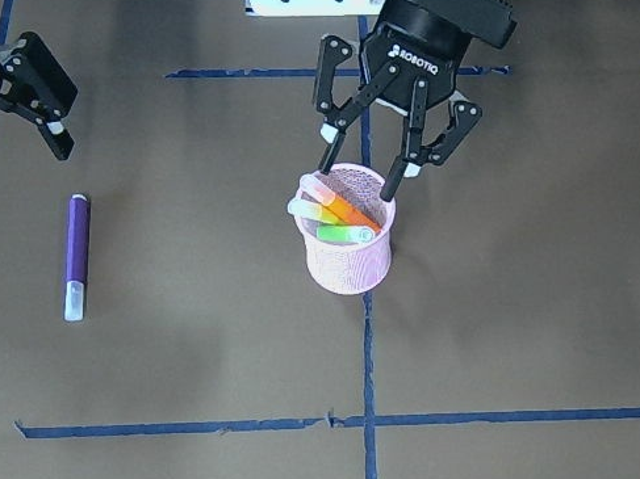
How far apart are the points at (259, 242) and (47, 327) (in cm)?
21.4
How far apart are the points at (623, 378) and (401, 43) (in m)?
0.376
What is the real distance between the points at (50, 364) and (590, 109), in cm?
61.1
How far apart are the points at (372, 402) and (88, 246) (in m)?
0.321
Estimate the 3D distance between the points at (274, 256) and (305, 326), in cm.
8.1
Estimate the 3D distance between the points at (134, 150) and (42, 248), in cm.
14.0
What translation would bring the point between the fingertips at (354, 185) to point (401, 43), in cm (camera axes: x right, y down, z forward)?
4.0, -10.6, -3.6
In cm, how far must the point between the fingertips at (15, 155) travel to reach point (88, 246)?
16.7
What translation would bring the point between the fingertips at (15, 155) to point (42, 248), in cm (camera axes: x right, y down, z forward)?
-4.6, 6.4, 15.9
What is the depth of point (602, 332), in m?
0.883
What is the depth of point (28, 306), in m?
0.866
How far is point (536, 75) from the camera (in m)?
1.006
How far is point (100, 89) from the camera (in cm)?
97.3
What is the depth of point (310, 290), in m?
0.884
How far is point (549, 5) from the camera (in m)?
1.052
